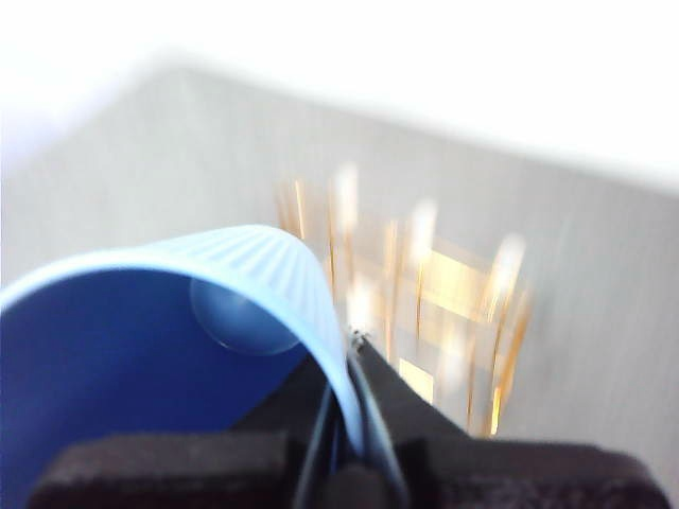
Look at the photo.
Q1. Of the spot at pixel x=459, y=36 and the spot at pixel x=619, y=393, which lies nearer to the camera?
A1. the spot at pixel x=619, y=393

Q2. Distance from camera: which is greater, the spot at pixel x=384, y=101 or the spot at pixel x=481, y=291?
A2. the spot at pixel x=384, y=101

Q3. Tell me: the spot at pixel x=301, y=260 or the spot at pixel x=584, y=121, which is nearer the camera?
A3. the spot at pixel x=301, y=260

Q4. Find the distance between the spot at pixel x=41, y=234 and the camera.
A4. 26.7 inches

